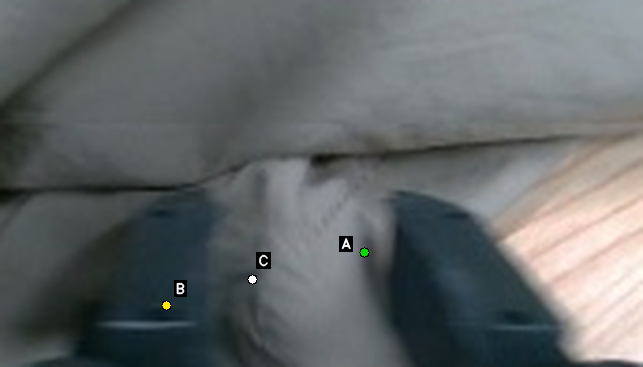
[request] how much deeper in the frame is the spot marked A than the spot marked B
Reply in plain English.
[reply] I'd say 2.6 cm.
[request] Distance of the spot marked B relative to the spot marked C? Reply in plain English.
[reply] I'd say 2.2 cm.
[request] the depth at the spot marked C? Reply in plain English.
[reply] Its depth is about 9.8 cm.
